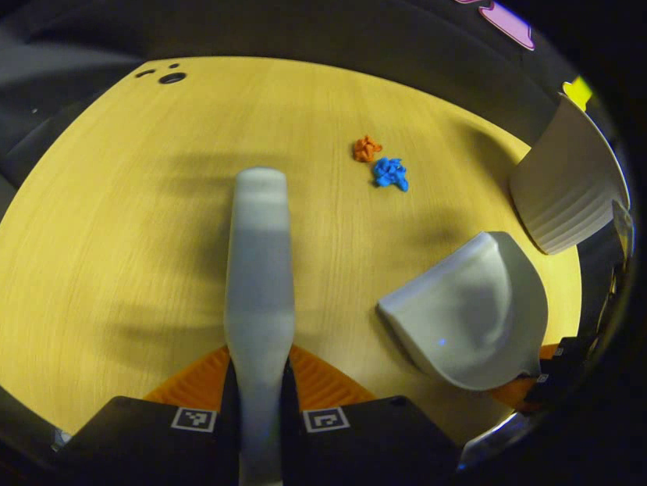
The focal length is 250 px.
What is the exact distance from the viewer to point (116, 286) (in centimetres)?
15.4

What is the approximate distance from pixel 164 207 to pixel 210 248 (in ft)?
0.23

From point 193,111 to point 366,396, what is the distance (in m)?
0.38

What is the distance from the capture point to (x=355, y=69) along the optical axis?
0.42 meters

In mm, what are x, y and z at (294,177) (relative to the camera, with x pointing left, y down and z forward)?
(28, -76, 249)

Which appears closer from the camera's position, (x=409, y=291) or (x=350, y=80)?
(x=409, y=291)

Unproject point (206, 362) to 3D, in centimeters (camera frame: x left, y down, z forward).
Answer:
(5.5, 7.2, 10.5)

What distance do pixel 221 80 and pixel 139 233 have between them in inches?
13.17

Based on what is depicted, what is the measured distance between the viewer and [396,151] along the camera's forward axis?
31.1 centimetres

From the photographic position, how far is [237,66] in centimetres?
34.7

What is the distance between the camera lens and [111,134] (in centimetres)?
21.5

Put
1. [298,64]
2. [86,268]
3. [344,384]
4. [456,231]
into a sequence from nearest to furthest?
[344,384], [86,268], [456,231], [298,64]

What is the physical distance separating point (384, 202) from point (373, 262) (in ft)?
0.26

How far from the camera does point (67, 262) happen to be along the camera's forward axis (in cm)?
14.2

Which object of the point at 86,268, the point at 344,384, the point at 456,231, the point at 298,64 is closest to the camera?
the point at 344,384

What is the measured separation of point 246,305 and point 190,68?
20.21 inches

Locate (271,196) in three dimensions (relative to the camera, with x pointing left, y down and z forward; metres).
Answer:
(0.032, -0.033, 0.152)

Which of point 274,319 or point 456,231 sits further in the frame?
point 456,231

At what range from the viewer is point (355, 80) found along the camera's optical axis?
0.39 meters

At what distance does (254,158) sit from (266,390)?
242mm

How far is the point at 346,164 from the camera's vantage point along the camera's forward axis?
0.28m

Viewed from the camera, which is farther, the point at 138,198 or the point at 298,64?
the point at 298,64

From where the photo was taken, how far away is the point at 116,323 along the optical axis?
0.466 feet
